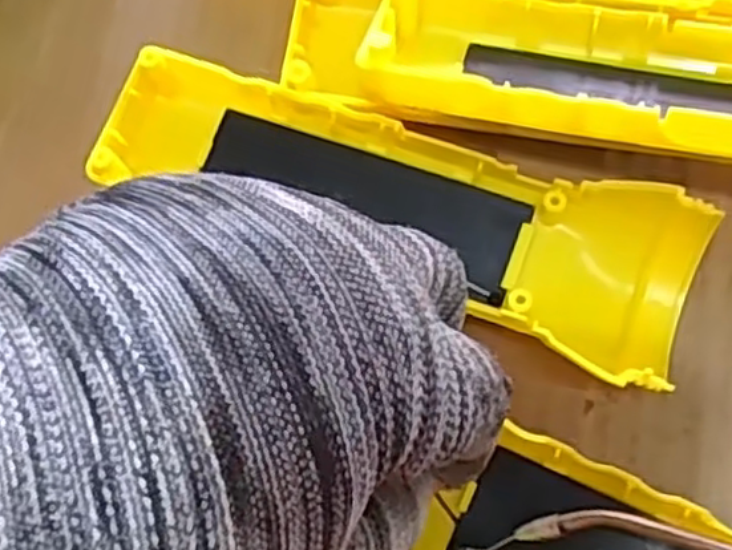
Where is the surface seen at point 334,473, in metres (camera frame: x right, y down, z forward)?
(-0.005, 0.030, 0.133)

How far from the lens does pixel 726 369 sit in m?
0.237

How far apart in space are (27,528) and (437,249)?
3.73 inches

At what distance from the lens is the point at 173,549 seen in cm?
12.5

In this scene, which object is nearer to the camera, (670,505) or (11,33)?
(670,505)

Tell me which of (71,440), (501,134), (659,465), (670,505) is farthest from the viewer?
(501,134)

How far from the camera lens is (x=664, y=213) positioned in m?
0.227

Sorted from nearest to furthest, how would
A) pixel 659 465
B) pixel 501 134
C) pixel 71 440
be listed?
pixel 71 440 < pixel 659 465 < pixel 501 134

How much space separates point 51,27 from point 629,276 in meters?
0.185

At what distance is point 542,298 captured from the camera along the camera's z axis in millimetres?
234

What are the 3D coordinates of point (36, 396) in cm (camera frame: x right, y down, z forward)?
(-4.7, 1.8, 12.9)

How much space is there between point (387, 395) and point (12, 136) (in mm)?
174

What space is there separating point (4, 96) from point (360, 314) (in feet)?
0.572

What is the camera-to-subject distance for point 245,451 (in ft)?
0.417

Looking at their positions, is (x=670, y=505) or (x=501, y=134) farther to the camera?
(x=501, y=134)

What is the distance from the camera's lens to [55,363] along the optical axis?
132 millimetres

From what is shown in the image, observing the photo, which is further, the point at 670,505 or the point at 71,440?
the point at 670,505

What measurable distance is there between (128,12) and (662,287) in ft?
0.579

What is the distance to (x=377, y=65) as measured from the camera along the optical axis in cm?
22.6

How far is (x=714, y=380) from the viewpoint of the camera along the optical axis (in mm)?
237

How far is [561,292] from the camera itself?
9.25 inches

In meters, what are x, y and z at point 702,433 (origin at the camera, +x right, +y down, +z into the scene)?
(0.090, 0.042, 0.233)

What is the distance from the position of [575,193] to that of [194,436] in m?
0.136
